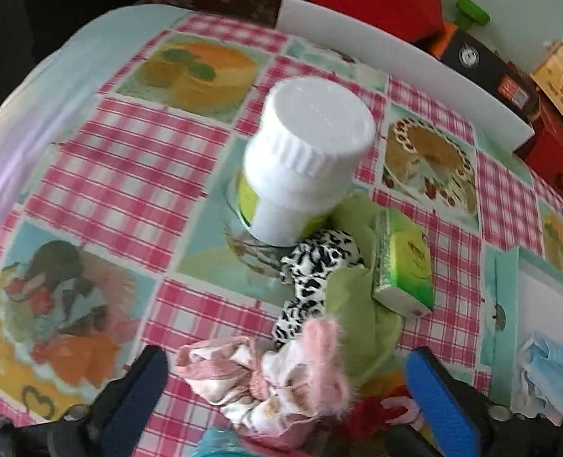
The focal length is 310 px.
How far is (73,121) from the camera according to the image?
20.6 centimetres

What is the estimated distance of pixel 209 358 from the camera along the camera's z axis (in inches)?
5.80

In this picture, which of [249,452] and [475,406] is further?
[249,452]

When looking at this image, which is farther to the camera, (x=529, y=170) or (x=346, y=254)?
(x=529, y=170)

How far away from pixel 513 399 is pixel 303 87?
0.29 meters

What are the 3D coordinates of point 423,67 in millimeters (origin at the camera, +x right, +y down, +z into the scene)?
(184, -219, 335)

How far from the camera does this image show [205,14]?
1.006 feet

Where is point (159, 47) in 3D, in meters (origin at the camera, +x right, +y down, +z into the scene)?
(-0.125, -0.191, 0.261)

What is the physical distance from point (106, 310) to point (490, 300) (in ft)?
0.99

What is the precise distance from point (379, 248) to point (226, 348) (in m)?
0.11

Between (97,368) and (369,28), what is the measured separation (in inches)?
17.34

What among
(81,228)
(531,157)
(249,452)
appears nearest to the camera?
(249,452)

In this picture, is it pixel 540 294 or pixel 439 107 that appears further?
pixel 439 107

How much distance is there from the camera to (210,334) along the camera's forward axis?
171 millimetres

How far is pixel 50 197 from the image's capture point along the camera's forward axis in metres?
0.17

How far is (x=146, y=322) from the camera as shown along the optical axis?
0.17 metres

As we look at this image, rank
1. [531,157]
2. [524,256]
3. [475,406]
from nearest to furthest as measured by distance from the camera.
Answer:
[475,406], [524,256], [531,157]

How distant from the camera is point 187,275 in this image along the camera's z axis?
7.25 inches

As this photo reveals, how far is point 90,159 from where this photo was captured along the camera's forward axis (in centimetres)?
19.6

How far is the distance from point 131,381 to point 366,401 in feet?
0.41

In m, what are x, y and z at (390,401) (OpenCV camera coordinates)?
(0.061, 0.095, 0.144)

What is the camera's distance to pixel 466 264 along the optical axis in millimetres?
235

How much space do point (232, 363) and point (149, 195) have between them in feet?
0.41
